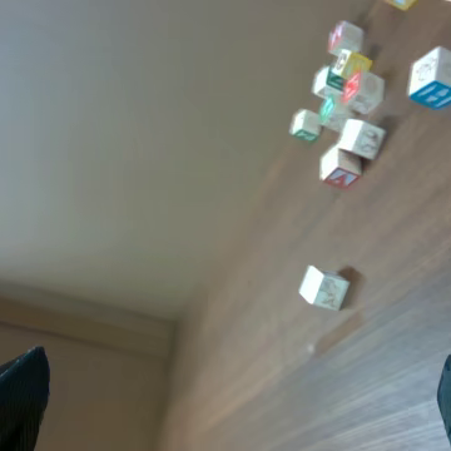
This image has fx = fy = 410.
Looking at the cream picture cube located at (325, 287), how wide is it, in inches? My estimate is 1.6 in.
